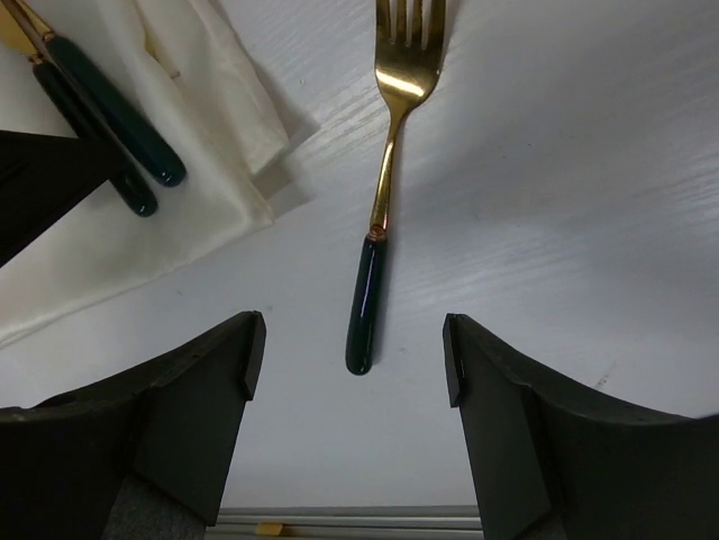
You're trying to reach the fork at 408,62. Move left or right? Right.
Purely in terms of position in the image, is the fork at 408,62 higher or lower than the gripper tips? Higher.
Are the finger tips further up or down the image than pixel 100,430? Up.
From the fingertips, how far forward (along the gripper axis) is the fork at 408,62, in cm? ~7.1 centimeters.
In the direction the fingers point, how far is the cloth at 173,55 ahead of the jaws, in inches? ~4.1 inches.
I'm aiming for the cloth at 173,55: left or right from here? Left.
